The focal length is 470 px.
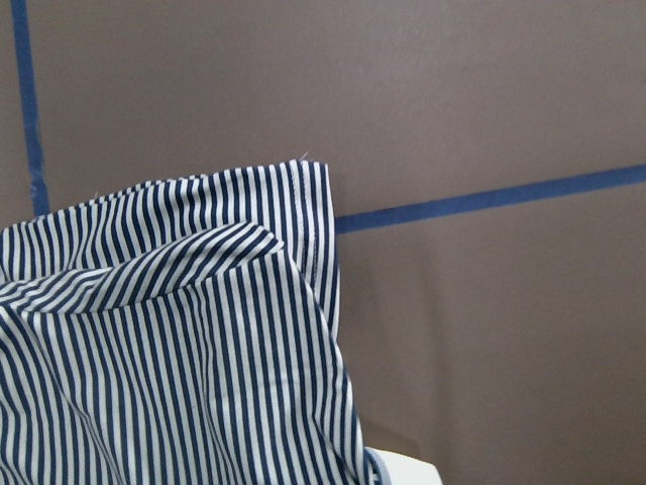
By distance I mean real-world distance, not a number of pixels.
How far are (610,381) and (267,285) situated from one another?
0.193m

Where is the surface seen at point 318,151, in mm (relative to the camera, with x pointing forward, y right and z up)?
(276, -3, 53)

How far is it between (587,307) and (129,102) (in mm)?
293

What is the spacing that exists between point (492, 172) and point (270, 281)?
141mm

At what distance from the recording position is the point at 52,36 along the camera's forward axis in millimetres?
293

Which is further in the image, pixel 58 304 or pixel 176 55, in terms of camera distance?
pixel 176 55

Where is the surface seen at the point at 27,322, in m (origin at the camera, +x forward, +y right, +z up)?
(0.259, -0.165, -0.046)

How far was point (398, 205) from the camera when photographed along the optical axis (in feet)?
0.885

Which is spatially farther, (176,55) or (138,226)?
(176,55)

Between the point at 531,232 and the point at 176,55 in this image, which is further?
the point at 176,55

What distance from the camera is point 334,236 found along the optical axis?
0.264 m

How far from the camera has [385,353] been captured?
262 millimetres

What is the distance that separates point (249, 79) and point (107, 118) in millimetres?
91

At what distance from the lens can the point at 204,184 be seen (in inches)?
10.27

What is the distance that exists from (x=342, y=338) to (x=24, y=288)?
18.4 centimetres

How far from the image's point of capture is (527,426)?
0.254 meters

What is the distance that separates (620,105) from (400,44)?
13.2 centimetres

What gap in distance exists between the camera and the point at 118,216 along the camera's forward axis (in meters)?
0.265

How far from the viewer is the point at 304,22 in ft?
0.932

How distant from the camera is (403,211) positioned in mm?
269

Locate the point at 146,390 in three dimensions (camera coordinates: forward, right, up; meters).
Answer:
(0.257, -0.098, -0.082)
